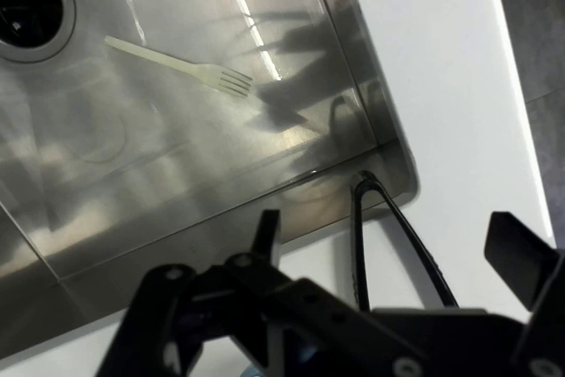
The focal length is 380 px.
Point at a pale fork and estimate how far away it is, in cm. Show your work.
Position in the image: (182, 65)
Opposite edges: (105, 40), (251, 89)
Size in the image = √((251 - 105)² + (89 - 40)²) = 154 px
Actual size ≈ 15.5 cm
Distance = focal length × actual size / size in the image = 380 × 15.5 / 154 = 38.2 cm
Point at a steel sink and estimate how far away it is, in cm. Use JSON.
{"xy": [130, 131], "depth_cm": 42.8}
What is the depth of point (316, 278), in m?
0.301
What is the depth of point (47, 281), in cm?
47.1
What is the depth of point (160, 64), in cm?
40.5
